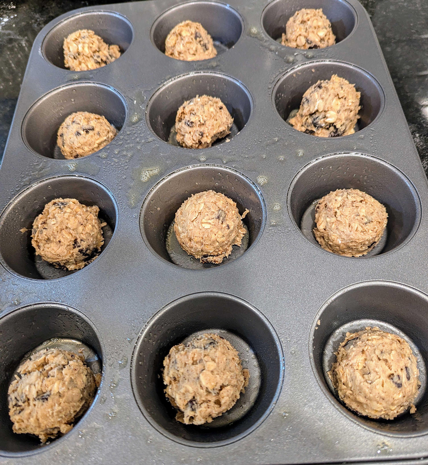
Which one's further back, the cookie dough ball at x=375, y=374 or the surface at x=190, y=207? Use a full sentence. Of the cookie dough ball at x=375, y=374 and the surface at x=190, y=207, the one with the larger depth is the surface at x=190, y=207.
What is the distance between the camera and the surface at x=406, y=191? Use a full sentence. The distance from the camera to the surface at x=406, y=191 is 9.1 in.
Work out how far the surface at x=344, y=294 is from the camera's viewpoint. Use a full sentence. Measured from the camera, the surface at x=344, y=294 is 8.2 in away.
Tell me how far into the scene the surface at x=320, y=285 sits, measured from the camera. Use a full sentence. The surface at x=320, y=285 lies at roughly 8.2 in from the camera.
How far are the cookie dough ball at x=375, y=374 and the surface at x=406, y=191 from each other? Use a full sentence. Taking depth into account, the cookie dough ball at x=375, y=374 and the surface at x=406, y=191 are 3.7 in apart.
